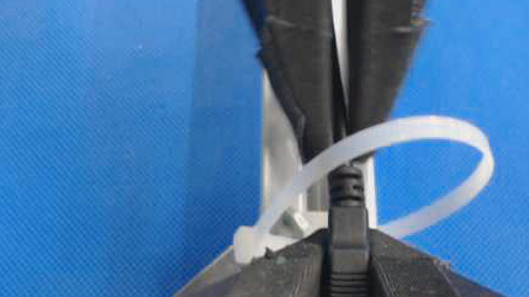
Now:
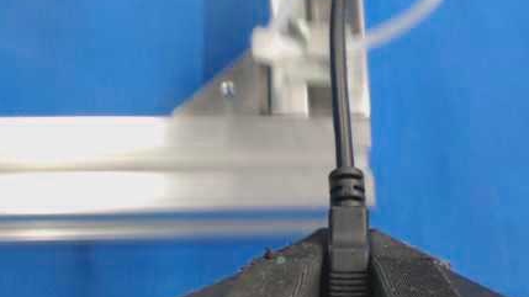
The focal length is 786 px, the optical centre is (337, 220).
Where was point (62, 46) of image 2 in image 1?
[12, 225]
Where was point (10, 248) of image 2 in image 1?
out of view
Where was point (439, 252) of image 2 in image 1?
out of view
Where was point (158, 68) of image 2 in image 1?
[127, 252]
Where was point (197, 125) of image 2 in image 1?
out of view
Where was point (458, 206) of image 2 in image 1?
out of view
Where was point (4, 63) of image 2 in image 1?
out of view
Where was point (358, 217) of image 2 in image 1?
moved
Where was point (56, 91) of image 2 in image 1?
[1, 285]
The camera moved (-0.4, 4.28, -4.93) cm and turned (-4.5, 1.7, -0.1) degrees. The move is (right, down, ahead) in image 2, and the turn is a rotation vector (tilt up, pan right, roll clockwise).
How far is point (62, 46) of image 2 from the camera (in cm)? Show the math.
In image 1: (12, 225)
Lens distortion: small
Without the rotation = (12, 225) rotated by (4.5, -1.7, 0.1) degrees = (-17, 162)
Parallax in y = 162 - 46 = 116 px
Pixels from centre = 162 - 220 = -58 px
Depth = (focal length * move down - pixels from centre * move ahead) / parallax = (786 * 4.28 - (-58) * (-4.93)) / 116 = (3364.08 - 285.94) / 116 = 3078.14 / 116 = 26.5 cm
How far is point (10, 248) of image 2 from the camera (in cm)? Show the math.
In image 1: out of view, so can't triangulate
Depth by eye ~ 23.2 cm
